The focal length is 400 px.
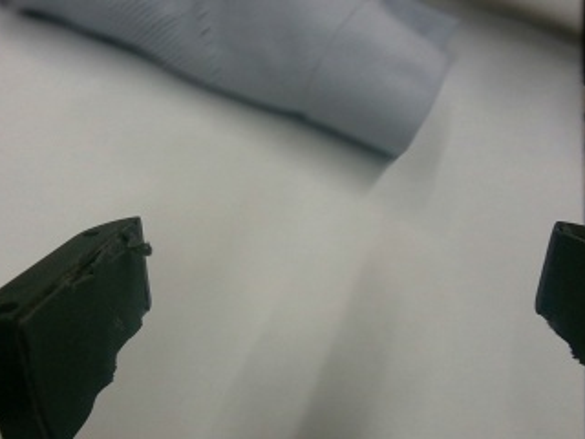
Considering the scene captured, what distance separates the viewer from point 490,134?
237 millimetres

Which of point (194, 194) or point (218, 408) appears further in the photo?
point (194, 194)

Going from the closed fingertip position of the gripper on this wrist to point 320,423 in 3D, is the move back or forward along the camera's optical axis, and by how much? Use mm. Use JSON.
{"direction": "forward", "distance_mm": 25}

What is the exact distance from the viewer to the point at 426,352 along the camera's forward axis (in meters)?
0.157

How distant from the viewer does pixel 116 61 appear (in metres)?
0.227

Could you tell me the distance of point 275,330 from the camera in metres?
0.154

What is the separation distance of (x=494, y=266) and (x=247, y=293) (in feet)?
0.381

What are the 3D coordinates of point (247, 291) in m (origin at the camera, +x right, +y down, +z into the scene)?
(-0.018, 0.029, 0.162)

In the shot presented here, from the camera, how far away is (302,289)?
0.165 m

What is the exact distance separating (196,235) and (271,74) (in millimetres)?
89

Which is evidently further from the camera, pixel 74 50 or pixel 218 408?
pixel 74 50

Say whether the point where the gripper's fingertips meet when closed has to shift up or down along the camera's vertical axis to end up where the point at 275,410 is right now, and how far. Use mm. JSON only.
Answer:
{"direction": "down", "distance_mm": 59}

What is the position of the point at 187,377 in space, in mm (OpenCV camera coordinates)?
(-37, 56, 141)

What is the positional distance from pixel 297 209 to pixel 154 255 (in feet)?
0.216

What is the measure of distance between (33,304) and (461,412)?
0.146m

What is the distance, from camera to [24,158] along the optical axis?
0.183 m

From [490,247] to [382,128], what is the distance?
3.10 inches

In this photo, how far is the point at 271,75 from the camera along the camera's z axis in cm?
20.0

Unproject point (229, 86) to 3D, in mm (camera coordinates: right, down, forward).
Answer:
(-34, -71, 214)

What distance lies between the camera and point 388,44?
0.621 feet

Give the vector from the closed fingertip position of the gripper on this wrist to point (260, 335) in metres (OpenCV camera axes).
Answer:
(-0.026, 0.037, 0.039)

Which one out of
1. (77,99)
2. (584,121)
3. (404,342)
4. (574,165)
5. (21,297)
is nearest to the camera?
(21,297)

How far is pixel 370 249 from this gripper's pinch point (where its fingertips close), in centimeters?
7.1

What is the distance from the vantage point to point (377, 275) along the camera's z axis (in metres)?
0.174

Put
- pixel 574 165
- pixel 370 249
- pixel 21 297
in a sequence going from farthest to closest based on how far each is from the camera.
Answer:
1. pixel 574 165
2. pixel 370 249
3. pixel 21 297

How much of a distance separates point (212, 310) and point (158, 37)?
14.7cm

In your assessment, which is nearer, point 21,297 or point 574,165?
point 21,297
